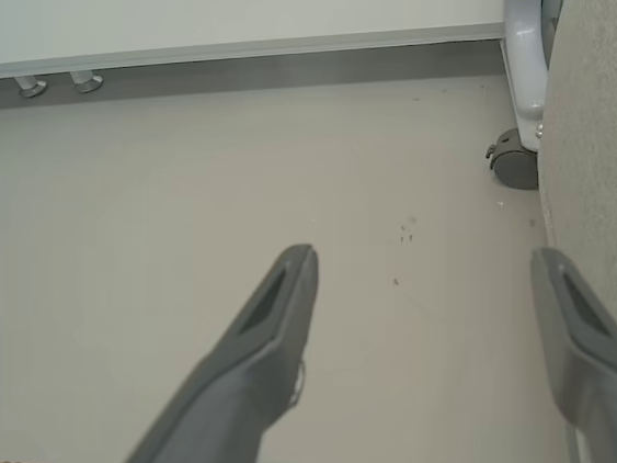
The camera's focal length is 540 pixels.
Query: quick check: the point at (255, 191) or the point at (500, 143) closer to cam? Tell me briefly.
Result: the point at (500, 143)
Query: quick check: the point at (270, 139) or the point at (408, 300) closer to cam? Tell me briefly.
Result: the point at (408, 300)
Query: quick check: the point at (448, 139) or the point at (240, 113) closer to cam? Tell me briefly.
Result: the point at (448, 139)
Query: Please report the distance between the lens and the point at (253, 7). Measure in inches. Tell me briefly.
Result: Maybe 26.7 in.
